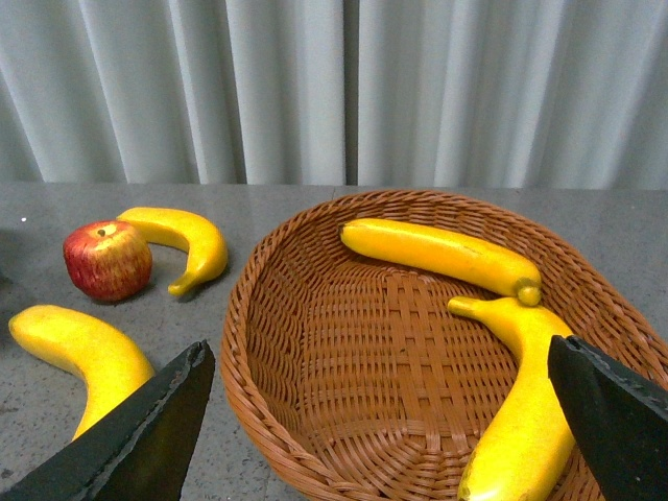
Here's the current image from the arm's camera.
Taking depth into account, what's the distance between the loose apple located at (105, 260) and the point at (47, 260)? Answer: I get 15.2 centimeters.
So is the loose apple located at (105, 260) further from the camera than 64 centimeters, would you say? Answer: No
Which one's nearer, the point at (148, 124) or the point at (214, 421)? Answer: That would be the point at (214, 421).
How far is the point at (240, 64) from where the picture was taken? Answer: 57.1 centimeters or so.
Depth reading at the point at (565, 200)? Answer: The depth is 59.1 centimeters.
